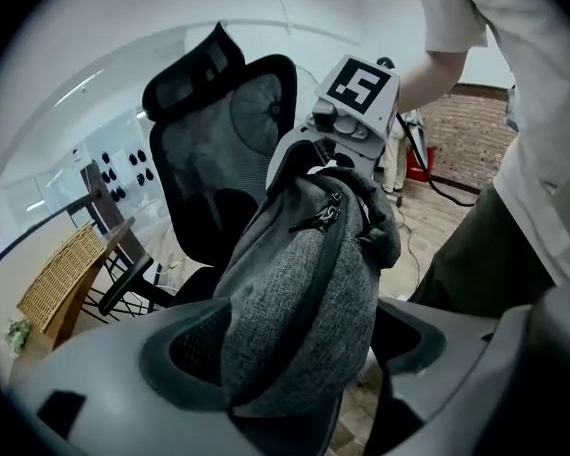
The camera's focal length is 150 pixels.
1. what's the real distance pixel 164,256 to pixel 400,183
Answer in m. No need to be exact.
3.18 m
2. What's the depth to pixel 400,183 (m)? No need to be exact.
Pixel 400,183 sits about 1.59 m away.
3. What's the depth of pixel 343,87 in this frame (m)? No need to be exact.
0.12 m, roughly.
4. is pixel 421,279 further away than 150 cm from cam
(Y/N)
N.
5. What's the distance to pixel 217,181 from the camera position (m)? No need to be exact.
It's 0.38 m away.
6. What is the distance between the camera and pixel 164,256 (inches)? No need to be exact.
Looks like 66 in.
